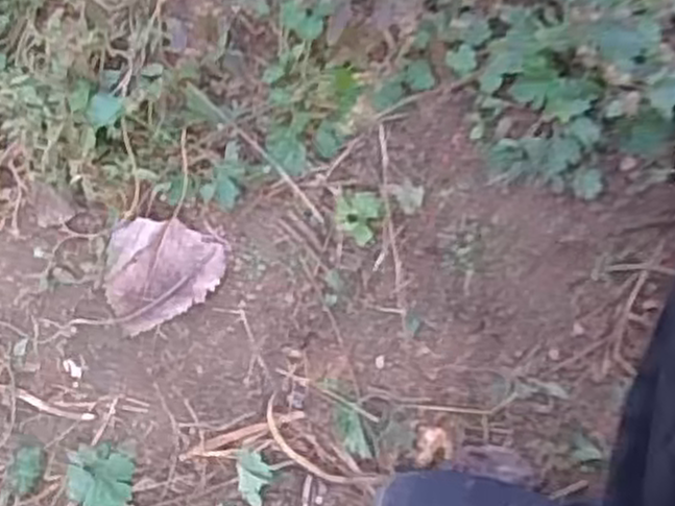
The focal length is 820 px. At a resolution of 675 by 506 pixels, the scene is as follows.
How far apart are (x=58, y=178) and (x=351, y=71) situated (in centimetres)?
26.3

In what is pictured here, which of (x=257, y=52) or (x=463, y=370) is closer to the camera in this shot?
(x=463, y=370)

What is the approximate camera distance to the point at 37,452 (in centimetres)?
56.2

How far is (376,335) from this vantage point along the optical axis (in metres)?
0.644

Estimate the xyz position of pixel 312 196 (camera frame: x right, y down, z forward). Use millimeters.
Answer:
(-23, -45, 671)

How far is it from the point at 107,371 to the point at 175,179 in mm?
163

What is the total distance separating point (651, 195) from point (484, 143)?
0.132 m

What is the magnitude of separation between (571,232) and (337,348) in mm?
208

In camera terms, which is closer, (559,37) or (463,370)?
(463,370)

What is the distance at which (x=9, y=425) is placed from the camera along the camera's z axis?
22.35 inches

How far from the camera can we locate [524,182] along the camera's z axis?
2.313 feet

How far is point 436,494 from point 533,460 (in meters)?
0.084

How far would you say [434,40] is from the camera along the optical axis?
703 mm

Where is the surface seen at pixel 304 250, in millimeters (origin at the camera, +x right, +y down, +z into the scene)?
(-29, -1, 656)

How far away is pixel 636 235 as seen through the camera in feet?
2.297

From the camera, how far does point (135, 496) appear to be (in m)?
0.567

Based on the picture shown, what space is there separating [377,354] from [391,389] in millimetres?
28

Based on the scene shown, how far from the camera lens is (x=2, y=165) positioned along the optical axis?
63.2 cm

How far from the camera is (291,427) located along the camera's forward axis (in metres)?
0.610

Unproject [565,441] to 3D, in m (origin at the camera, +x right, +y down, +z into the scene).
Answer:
(0.157, 0.135, 0.631)
